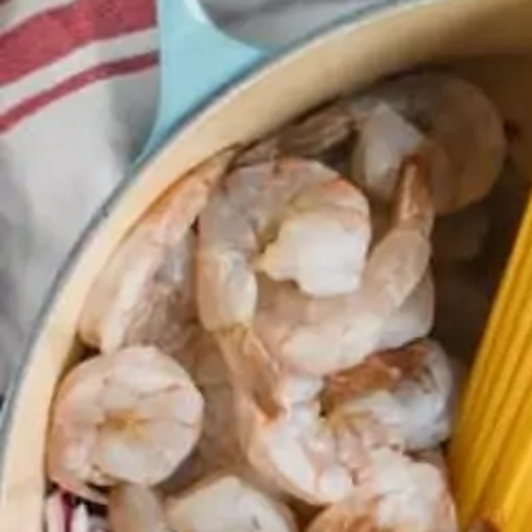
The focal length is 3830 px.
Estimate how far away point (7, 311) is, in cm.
92.5
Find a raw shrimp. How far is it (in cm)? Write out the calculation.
Pixel: (365, 308)
Edge pixels: (281, 369), (432, 214)
Size in pixels = √((432 − 281)² + (369 − 214)²) = 216 px
Actual size ≈ 5.2 cm
Distance from the camera = focal length × actual size ÷ size in pixels = 3830 × 5.2 ÷ 216 = 92.2 cm
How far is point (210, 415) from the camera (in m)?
0.93
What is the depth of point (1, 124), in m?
0.92
